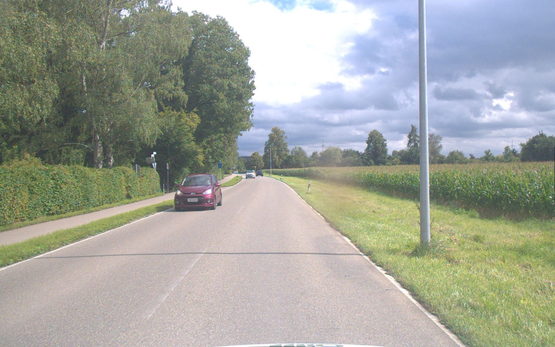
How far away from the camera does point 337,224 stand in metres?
13.5

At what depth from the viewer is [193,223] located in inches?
565

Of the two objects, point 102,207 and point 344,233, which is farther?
point 102,207

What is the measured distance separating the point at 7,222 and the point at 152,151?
1228 inches

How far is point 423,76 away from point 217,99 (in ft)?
157

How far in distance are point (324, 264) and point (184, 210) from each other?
12.6m

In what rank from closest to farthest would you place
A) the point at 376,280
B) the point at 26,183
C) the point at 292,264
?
1. the point at 376,280
2. the point at 292,264
3. the point at 26,183

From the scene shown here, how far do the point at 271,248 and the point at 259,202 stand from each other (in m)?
14.3

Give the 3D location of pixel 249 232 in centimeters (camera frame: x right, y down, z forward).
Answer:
(-83, 151, 1201)

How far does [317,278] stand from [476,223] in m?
9.91

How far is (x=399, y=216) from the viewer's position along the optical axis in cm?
1698

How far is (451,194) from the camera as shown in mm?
23986

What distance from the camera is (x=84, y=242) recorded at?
35.9 ft

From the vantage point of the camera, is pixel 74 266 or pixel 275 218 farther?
pixel 275 218

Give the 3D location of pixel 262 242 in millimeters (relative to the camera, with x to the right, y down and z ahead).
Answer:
(-414, 1486, 10091)

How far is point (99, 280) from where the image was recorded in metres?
6.70

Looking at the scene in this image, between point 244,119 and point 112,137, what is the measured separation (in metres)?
27.6

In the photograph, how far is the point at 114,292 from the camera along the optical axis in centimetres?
600

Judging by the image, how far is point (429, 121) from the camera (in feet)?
28.9

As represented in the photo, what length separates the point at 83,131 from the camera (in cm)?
3758

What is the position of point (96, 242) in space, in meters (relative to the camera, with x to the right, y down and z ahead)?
(-4.25, 1.58, 10.72)

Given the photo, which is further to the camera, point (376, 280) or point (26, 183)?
point (26, 183)

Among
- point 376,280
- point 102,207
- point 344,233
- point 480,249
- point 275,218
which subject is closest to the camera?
point 376,280
